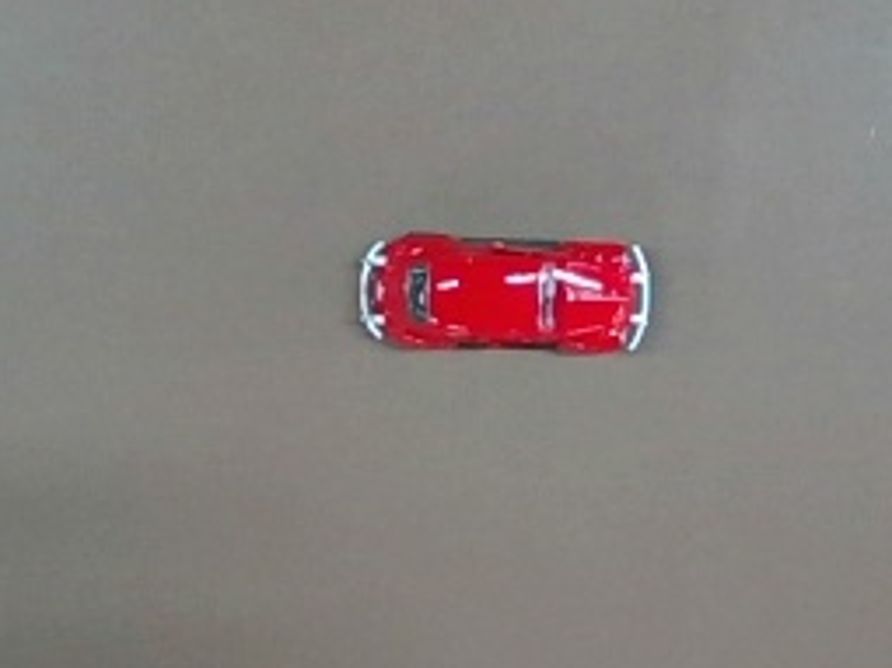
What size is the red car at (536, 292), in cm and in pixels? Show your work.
Real span ≈ 11.7 cm
Opposite edges: (361, 288), (648, 295)
Apparent span = √((648 − 361)² + (295 − 288)²) = 287 px
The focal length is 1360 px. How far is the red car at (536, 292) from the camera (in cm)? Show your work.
Distance from the camera = focal length × real span / apparent span = 1360 × 11.7 / 287 = 55.4 cm
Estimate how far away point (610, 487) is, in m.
0.578
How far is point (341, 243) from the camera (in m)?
0.564
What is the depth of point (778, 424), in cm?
57.5
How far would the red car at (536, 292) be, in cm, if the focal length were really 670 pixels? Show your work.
Distance from the camera = focal length × real span / apparent span = 670 × 11.7 / 287 = 27.3 cm
